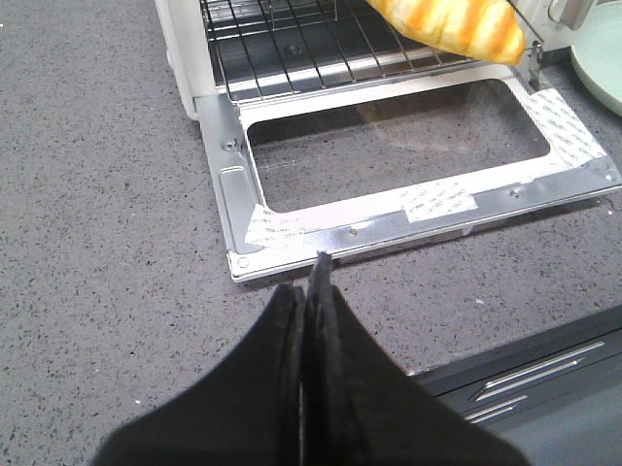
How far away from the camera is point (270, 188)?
1.230 feet

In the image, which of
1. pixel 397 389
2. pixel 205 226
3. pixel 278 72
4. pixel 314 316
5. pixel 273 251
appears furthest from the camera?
pixel 278 72

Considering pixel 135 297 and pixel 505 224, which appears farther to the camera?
pixel 505 224

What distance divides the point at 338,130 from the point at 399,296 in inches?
6.25

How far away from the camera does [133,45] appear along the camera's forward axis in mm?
476

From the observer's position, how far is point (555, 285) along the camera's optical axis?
0.33 m

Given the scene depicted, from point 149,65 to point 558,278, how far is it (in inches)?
15.59

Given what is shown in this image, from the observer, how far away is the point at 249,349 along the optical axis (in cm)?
8.6

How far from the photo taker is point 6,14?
506mm

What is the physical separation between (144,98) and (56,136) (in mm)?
79

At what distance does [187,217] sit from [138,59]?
0.20m

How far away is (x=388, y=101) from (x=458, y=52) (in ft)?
0.29

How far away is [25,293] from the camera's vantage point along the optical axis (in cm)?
32.2

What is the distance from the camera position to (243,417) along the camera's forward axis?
2.44 inches

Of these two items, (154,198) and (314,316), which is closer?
(314,316)

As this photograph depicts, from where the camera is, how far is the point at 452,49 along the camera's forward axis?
34.9 centimetres

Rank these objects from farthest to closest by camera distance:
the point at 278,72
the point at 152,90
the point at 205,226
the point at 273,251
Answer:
the point at 152,90 > the point at 278,72 > the point at 205,226 > the point at 273,251

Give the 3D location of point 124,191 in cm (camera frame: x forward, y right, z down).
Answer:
(37.2, -14.5, -1.5)

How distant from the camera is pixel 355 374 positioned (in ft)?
0.25

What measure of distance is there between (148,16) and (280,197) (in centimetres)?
27.9

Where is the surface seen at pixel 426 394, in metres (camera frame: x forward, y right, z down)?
(0.072, 0.017, 0.028)

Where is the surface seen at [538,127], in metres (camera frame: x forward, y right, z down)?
(0.366, 0.173, -0.064)
